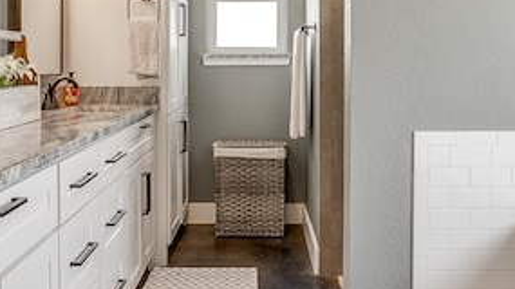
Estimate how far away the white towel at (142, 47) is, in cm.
301.8
